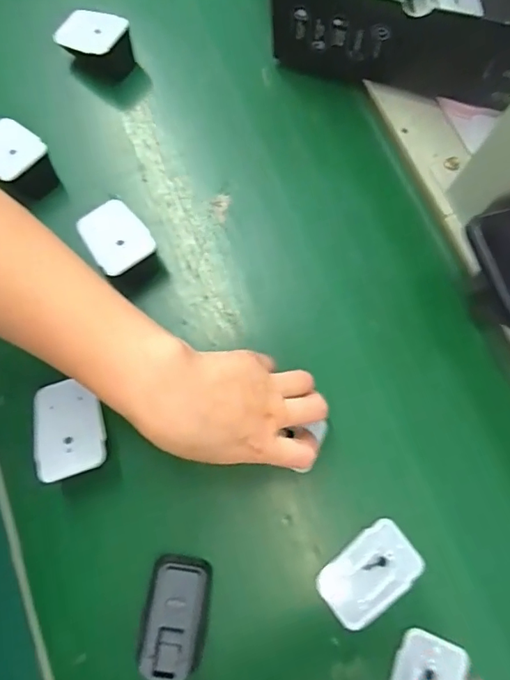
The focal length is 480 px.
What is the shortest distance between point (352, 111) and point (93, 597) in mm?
493

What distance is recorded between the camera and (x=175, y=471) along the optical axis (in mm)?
490

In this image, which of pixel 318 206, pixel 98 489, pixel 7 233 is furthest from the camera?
pixel 318 206

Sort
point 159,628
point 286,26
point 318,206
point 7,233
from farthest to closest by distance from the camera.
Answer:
point 318,206
point 286,26
point 159,628
point 7,233

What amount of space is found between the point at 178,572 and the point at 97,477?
0.145 metres

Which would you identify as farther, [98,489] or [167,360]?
[98,489]

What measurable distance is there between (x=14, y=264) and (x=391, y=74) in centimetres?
34.6

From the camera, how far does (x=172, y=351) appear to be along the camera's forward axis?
0.272 meters

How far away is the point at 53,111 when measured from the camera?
474 millimetres

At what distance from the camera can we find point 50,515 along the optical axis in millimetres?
450

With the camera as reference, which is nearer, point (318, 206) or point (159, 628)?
point (159, 628)

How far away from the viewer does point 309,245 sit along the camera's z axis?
1.786 ft

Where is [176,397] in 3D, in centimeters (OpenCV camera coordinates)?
(-4.3, 3.0, 27.2)

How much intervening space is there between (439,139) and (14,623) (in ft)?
1.780

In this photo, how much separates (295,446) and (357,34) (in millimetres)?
324

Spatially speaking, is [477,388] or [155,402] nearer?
[155,402]

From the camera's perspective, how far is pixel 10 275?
250 millimetres

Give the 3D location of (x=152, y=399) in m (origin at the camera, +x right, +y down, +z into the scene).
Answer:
(-0.055, 0.031, 0.270)

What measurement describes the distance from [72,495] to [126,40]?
405 mm

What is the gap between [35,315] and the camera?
0.832 feet

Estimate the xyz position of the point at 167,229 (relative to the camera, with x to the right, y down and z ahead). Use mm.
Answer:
(-76, -97, 414)

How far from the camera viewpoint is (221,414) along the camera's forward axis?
11.65 inches

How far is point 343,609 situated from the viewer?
0.359 meters
